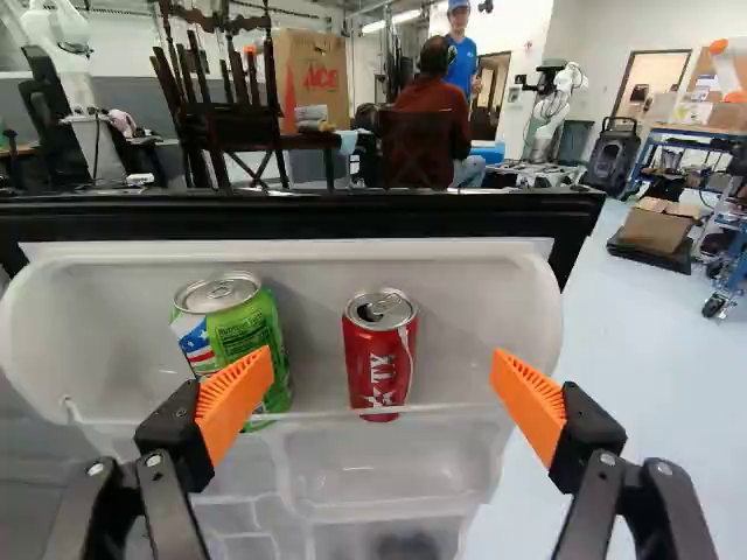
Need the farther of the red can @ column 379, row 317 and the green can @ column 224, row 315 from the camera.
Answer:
the red can
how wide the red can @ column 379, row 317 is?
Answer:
2.0 inches
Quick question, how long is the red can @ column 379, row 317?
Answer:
3.6 inches
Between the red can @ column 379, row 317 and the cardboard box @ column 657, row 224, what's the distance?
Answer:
107.7 inches
